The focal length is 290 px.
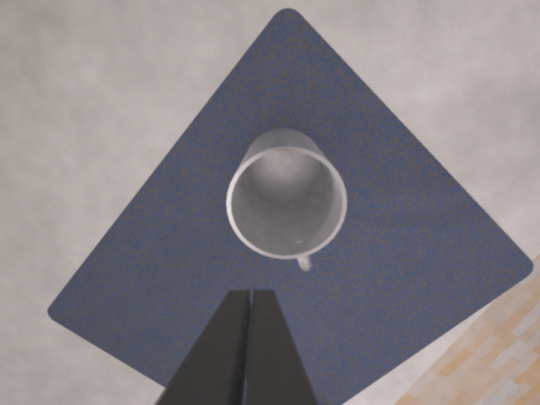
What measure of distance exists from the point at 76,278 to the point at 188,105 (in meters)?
0.258

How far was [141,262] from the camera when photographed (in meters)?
0.351

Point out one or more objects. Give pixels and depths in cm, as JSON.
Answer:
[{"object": "mug", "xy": [286, 197], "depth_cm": 31.4}]

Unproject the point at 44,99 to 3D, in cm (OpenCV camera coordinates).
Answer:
(-22.4, -10.2, 28.9)

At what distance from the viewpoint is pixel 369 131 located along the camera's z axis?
29.2 cm

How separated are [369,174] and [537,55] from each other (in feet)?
0.588

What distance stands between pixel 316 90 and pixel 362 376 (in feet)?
1.256

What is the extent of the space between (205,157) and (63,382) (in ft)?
1.334

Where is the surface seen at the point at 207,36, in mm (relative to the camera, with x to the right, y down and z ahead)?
(-58, -152, 267)

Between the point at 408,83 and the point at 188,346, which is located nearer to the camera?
the point at 408,83

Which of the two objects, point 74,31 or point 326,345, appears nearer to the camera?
point 74,31

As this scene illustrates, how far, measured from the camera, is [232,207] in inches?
8.25

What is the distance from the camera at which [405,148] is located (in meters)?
0.297

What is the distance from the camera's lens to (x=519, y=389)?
1.479m

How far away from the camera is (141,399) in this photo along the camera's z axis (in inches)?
17.06

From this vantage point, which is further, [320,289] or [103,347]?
[103,347]

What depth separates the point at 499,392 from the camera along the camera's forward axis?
4.889 ft

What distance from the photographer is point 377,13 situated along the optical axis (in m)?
0.258
